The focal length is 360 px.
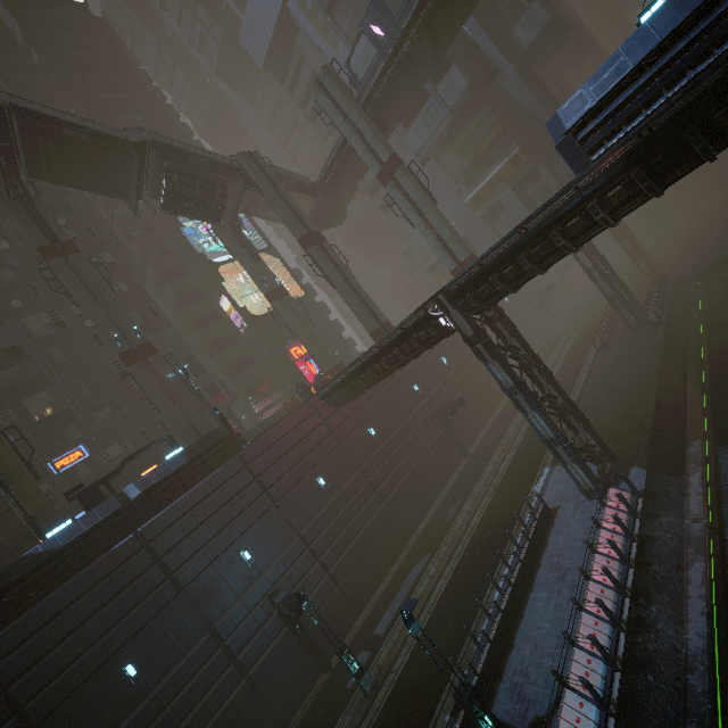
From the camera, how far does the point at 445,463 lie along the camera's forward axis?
98.8 ft

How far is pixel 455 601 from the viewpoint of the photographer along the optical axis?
1731cm

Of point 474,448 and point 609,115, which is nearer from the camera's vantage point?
point 609,115

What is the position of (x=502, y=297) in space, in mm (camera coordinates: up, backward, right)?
(2844, -15555, 5906)

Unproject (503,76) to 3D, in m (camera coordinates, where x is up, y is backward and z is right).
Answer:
(24.78, -31.41, 12.02)

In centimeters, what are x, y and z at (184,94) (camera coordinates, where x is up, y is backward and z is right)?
(5026, -6800, -3347)

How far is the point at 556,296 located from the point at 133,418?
57.5 m

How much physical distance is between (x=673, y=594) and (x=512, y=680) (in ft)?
20.1

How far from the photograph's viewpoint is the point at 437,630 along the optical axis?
1648 cm

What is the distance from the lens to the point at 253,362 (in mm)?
39750

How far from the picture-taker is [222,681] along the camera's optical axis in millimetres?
16953

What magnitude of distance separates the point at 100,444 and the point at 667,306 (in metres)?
46.6

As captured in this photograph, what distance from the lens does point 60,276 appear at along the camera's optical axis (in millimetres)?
24531

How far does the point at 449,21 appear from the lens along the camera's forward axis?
952 inches

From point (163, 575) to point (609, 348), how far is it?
35100 mm

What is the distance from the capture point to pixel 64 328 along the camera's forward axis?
96.5 ft

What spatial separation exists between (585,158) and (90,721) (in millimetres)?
27109

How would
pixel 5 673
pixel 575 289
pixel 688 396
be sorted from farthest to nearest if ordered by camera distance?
pixel 575 289, pixel 688 396, pixel 5 673

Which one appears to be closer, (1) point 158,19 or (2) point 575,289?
(2) point 575,289

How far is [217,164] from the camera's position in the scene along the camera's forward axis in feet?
90.8

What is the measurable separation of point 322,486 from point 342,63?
43367mm

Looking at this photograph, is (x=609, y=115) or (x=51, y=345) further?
(x=51, y=345)

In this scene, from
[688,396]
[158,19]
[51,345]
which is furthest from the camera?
[158,19]
